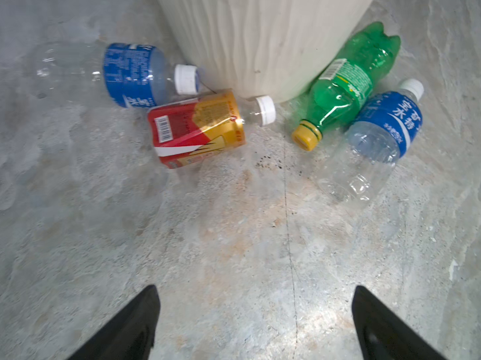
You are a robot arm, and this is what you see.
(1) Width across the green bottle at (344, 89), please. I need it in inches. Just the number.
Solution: 2.3
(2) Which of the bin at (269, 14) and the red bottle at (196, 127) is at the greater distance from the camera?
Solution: red bottle
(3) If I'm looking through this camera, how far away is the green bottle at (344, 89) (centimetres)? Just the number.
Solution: 23.9
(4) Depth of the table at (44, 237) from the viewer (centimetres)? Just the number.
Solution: 24.2
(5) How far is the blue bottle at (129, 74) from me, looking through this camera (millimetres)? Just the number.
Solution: 224
